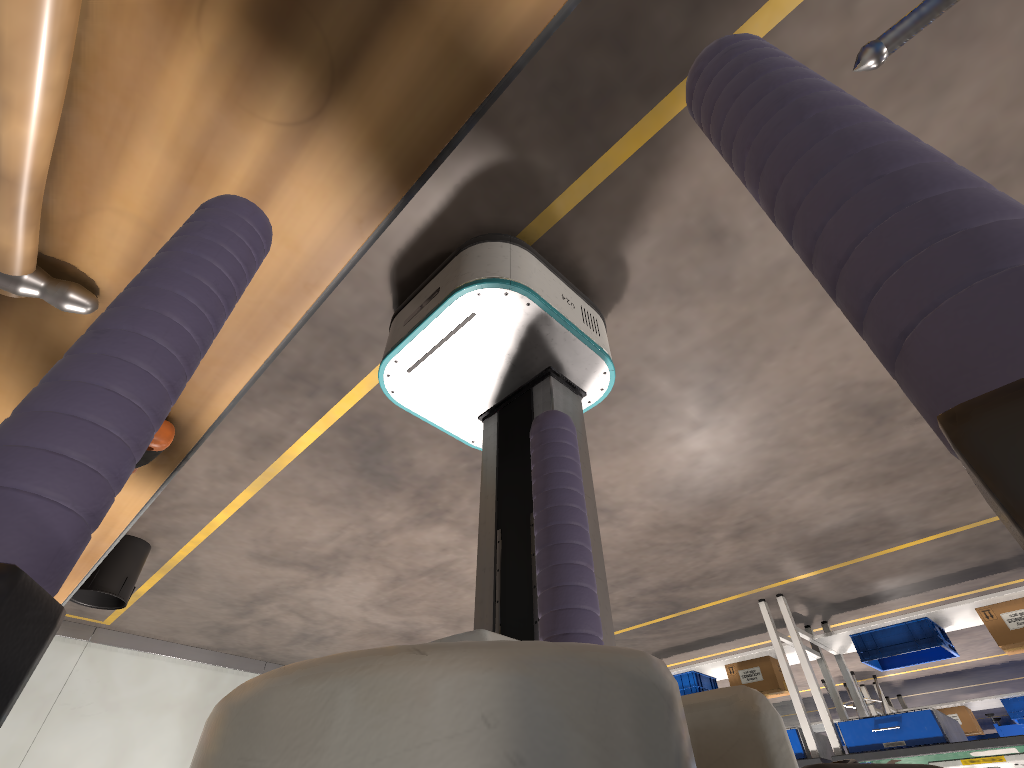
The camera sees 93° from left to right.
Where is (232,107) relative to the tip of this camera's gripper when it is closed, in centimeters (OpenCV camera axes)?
(-15.9, -12.8, 14.6)

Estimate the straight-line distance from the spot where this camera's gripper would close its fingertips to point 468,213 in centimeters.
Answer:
110.8

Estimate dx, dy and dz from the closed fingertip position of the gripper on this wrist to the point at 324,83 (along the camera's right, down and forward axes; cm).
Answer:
(-10.2, -13.7, 13.8)

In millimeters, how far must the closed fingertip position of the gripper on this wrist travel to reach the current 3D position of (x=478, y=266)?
955

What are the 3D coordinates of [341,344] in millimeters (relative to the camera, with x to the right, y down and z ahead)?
(-513, -119, 1469)

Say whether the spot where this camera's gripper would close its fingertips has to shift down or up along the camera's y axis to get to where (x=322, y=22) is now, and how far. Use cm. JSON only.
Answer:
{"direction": "up", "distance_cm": 15.6}

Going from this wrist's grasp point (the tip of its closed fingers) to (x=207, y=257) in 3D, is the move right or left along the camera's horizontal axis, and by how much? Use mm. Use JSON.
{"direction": "left", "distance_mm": 59}

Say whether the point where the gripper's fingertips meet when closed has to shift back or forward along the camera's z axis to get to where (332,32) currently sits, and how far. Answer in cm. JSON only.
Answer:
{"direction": "forward", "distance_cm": 12.1}

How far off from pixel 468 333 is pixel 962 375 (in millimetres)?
1082

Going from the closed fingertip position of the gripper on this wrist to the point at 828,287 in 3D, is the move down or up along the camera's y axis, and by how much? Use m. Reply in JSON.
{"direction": "down", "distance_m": 0.021}

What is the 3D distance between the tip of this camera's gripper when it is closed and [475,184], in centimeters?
107.8

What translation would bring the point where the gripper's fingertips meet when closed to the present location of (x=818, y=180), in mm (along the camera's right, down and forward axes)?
(40, 8, -78)

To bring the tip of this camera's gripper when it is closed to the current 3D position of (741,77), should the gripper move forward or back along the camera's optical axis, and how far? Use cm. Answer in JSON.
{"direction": "back", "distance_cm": 5.7}

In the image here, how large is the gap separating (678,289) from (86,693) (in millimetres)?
4141

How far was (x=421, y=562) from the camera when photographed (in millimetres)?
2546

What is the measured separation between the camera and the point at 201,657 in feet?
11.519

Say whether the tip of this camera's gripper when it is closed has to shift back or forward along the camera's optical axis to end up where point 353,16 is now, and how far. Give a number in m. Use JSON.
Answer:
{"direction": "forward", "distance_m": 0.116}

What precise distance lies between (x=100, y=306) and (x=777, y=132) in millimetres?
481

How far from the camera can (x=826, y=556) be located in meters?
2.525

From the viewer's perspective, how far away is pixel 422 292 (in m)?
1.208
